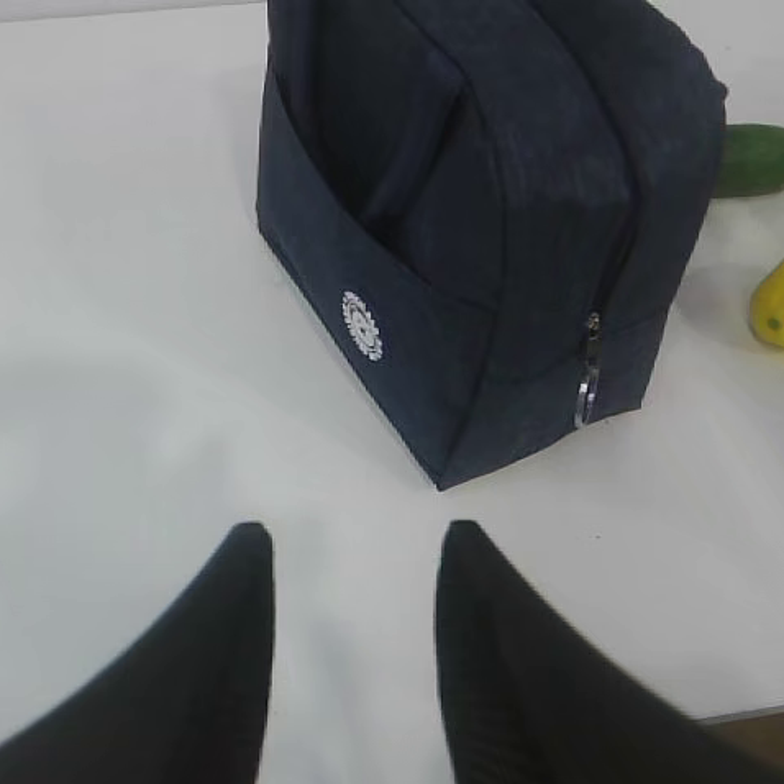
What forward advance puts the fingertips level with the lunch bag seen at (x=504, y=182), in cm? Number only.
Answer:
17.2
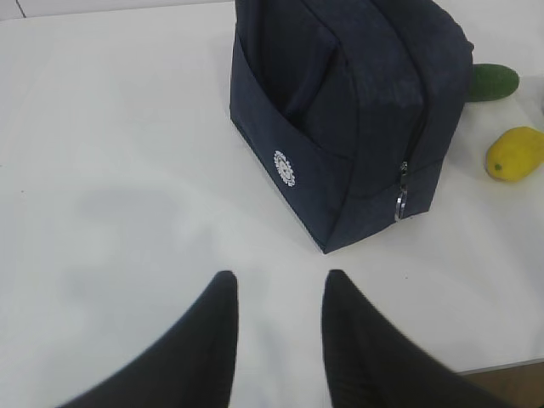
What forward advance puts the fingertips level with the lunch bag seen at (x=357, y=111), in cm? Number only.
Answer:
17.5
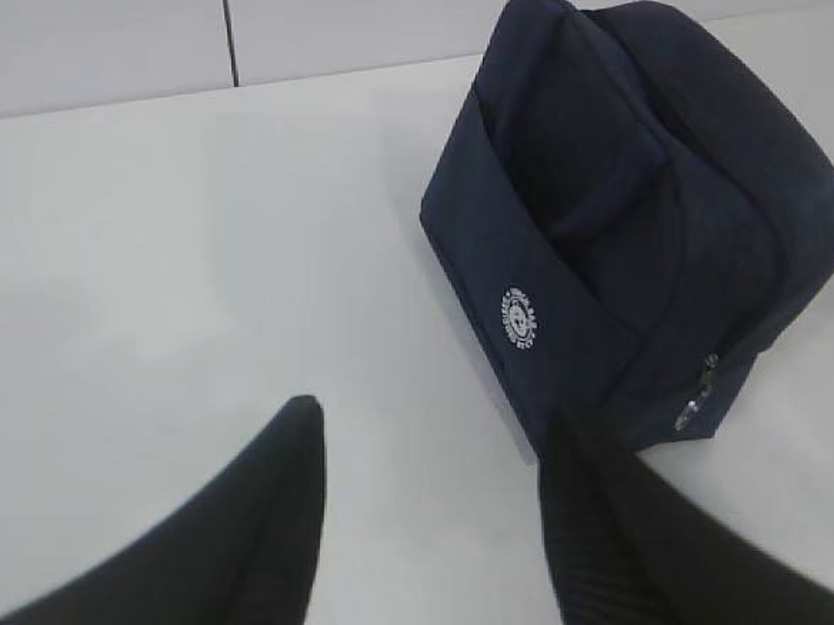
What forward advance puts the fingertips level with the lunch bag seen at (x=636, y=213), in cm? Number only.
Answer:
20.7
